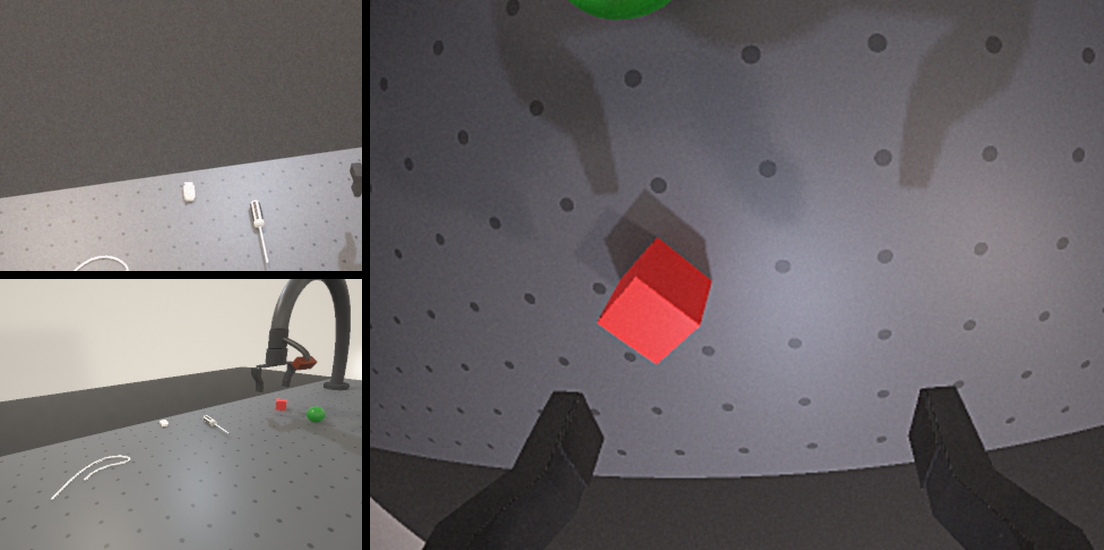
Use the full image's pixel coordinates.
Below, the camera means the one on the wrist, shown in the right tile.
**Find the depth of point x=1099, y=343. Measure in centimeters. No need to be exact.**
18 cm.

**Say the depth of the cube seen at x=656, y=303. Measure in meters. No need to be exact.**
0.15 m.

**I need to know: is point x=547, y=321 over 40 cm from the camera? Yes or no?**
No.

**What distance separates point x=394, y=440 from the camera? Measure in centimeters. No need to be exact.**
32 cm.

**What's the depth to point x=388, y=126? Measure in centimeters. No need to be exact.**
15 cm.

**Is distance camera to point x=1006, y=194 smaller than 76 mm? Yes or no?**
No.

